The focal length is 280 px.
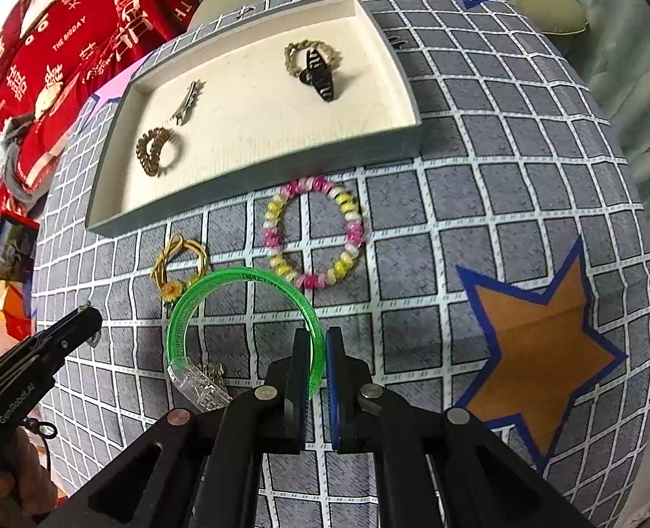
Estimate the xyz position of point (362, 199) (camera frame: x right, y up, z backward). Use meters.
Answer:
(0.024, 0.040, -0.172)

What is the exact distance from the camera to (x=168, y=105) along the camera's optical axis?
0.798 ft

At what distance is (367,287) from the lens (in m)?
0.161

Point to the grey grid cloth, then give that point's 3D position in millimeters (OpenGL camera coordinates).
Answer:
(483, 191), at (101, 47, -157)

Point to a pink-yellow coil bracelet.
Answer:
(313,232)

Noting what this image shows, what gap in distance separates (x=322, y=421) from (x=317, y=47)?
30.3 cm

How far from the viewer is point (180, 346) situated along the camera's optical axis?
0.419 ft

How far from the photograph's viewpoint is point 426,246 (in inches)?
6.21

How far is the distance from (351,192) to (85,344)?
0.987ft

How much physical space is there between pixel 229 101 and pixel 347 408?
255mm

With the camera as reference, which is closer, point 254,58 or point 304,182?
point 304,182

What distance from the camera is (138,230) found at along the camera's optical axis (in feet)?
0.705

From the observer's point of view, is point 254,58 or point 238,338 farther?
point 254,58

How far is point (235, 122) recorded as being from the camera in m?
0.208

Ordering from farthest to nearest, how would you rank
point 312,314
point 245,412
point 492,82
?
point 492,82, point 312,314, point 245,412

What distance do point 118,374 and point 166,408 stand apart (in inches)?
2.62

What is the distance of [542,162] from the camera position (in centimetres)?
15.1

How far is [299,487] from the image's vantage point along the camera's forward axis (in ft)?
0.472

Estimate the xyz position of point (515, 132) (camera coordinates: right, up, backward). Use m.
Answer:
(0.143, 0.098, -0.159)

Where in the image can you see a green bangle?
(212, 295)

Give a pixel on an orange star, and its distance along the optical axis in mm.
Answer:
(548, 347), 128 mm
